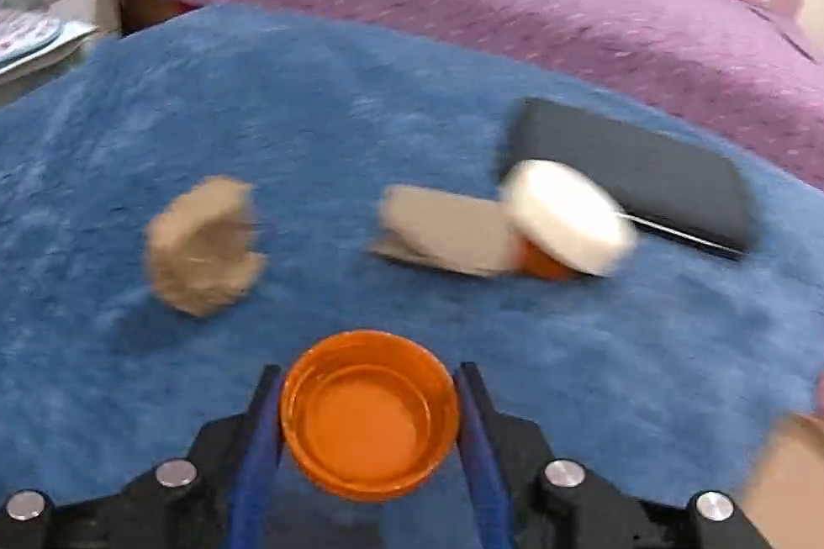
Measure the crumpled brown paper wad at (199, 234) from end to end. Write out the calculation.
Physical span: about 4.6 cm
Endpoints: (190, 189), (215, 313)
Span in pixels = sqrt((215 - 190)^2 + (313 - 189)^2) = 126 px
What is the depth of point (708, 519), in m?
0.058
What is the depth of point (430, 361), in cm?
11.4
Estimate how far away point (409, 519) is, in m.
0.134
